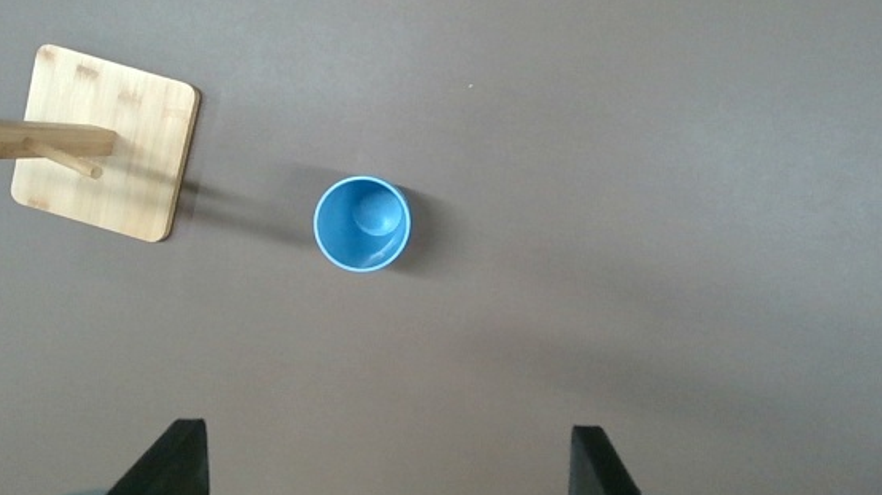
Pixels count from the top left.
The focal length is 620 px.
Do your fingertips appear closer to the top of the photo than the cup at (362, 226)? no
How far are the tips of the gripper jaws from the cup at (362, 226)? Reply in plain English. approx 44.9 centimeters
